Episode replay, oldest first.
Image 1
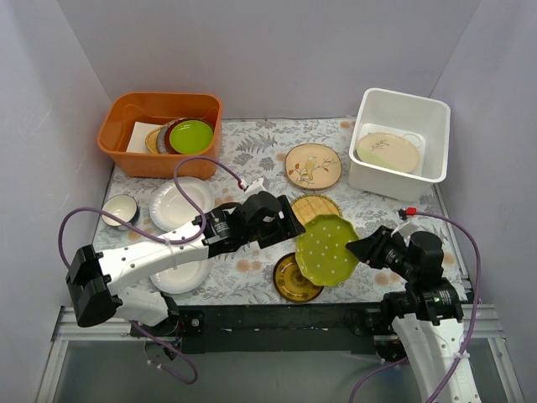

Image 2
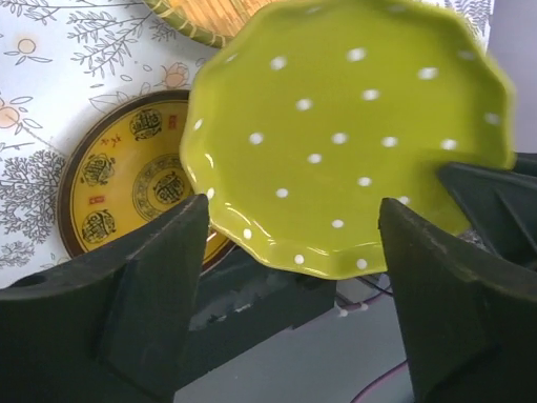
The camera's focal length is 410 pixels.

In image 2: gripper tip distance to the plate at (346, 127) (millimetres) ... 110
